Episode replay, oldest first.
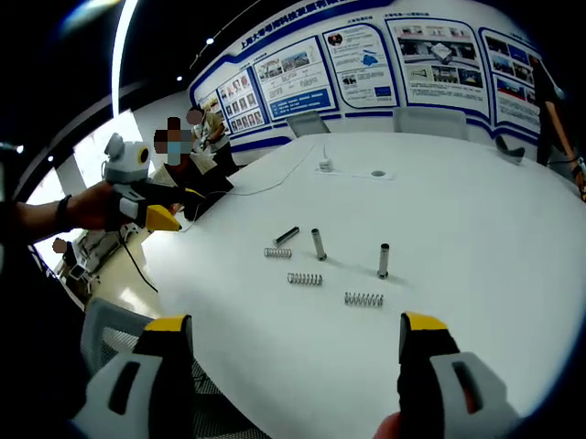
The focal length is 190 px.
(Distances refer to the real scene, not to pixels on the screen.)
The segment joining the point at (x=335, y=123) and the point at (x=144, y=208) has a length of 248.1 centimetres.
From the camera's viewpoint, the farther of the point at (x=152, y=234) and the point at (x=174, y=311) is the point at (x=152, y=234).
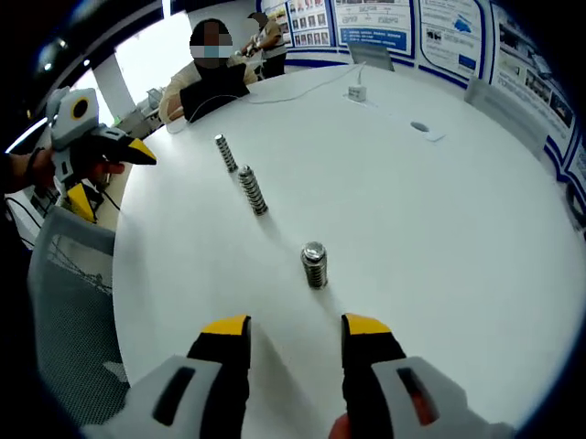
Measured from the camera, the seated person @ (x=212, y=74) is 38.5 centimetres away.
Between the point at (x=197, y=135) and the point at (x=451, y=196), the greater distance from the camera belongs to the point at (x=197, y=135).
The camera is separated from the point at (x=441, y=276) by 13.7 centimetres.
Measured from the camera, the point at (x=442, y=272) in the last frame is 13.9 centimetres away.
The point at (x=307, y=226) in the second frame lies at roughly 19.0 centimetres from the camera.
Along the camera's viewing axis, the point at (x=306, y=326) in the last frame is 13.6 centimetres out.
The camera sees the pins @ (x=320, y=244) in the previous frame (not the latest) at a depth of 29.5 centimetres.
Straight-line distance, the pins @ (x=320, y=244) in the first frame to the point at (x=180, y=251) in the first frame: 39.7 centimetres.
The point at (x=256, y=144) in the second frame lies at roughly 29.8 centimetres from the camera.
